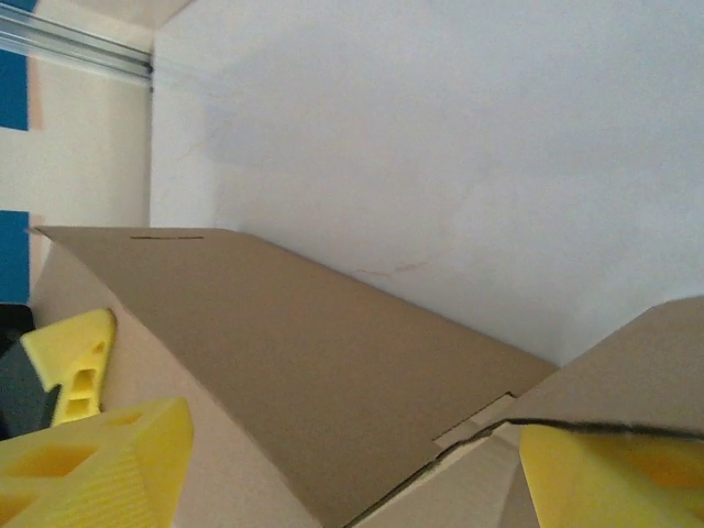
How far does the arm still need to advance before the fingertips are even with the cardboard @ (x=326, y=387)?
55 mm
Gripper pointing at the cardboard @ (x=326, y=387) with under 20 mm of offset from its axis?
No
